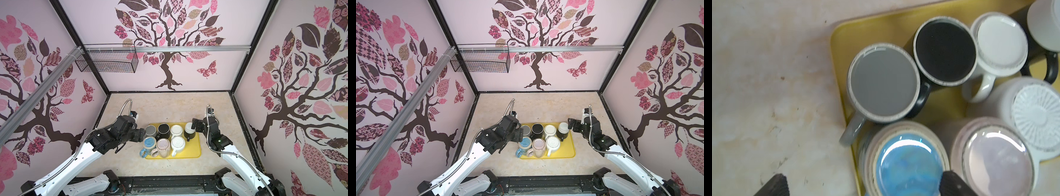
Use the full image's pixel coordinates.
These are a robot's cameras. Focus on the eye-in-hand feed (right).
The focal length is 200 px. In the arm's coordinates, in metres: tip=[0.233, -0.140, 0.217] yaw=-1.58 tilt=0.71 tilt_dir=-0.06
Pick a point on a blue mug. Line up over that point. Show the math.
Blue mug: pixel (909, 171)
Spot straight below the gripper: (854, 145)
Offset right in the picture: about 0.050 m
Offset up in the picture: about -0.013 m
Picture right, in the arm's axes = (cos(yaw), sin(yaw)) = (cos(-1.58), sin(-1.58)) = (-0.009, -1.000)
Picture up, in the arm's axes = (-sin(yaw), cos(yaw)) = (1.000, -0.009)
Move = offset right * picture right + offset up * picture up = 0.050 * (-0.009, -1.000) + (-0.013) * (1.000, -0.009) = (-0.013, -0.050) m
Target = tip + move = (0.233, -0.140) + (-0.013, -0.050) = (0.220, -0.190) m
Distance to move = sqrt((-0.013)^2 + (-0.050)^2) = 0.052 m
Lined up already (within 0.02 m)? 0.052 >= 0.02, so no
